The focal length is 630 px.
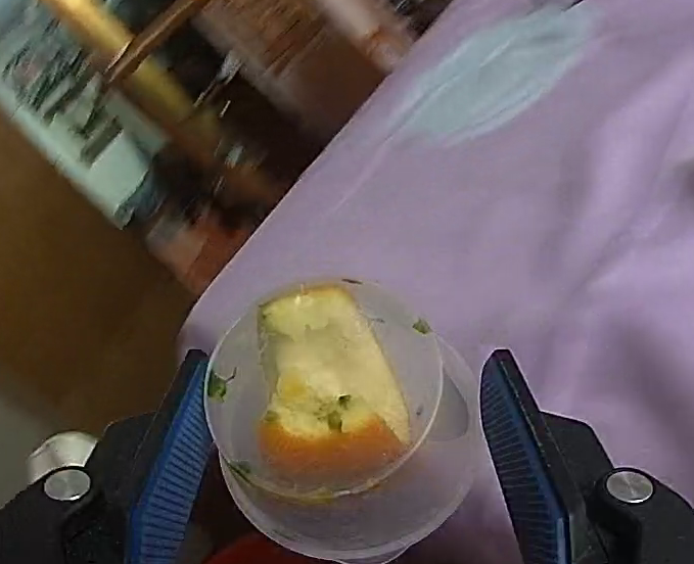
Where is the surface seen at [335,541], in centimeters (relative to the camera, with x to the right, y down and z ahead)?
(-0.2, 5.0, 11.4)

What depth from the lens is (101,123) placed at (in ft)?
14.28

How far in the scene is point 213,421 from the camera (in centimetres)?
11.3

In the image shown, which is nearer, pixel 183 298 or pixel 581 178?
pixel 581 178

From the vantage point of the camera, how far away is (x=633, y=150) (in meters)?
0.27

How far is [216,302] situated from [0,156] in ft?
4.51

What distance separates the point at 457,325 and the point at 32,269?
62.13 inches

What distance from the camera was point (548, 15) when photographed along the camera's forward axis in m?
0.42

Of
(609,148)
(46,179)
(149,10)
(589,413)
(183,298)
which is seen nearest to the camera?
(589,413)

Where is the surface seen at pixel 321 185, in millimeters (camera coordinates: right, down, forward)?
(-20, -73, 477)

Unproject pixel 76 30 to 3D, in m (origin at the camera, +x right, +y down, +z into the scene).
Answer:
(-1.798, -1.611, 3.630)

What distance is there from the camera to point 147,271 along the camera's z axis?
173.6 cm

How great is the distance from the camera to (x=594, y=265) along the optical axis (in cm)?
23.9

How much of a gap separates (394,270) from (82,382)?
156.0 cm

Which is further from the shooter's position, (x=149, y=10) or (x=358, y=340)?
(x=149, y=10)

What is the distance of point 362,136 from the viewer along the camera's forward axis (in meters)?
0.50

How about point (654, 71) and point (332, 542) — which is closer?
point (332, 542)

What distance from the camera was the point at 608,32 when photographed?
1.151ft

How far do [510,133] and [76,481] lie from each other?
1.078 ft

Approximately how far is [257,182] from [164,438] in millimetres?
3439

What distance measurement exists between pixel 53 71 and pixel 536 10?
4.64 metres

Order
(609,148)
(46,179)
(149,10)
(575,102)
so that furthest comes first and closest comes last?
(149,10)
(46,179)
(575,102)
(609,148)

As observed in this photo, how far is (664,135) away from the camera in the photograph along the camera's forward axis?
0.849 feet
